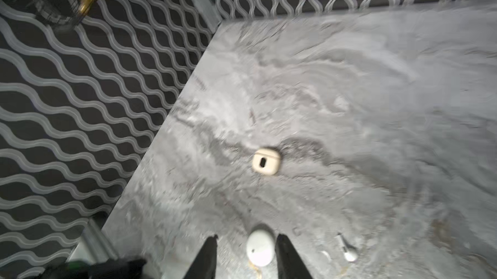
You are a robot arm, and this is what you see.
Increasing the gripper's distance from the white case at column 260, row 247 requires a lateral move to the left.
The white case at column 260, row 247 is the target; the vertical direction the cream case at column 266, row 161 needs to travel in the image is down.
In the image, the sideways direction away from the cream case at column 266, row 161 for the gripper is left.
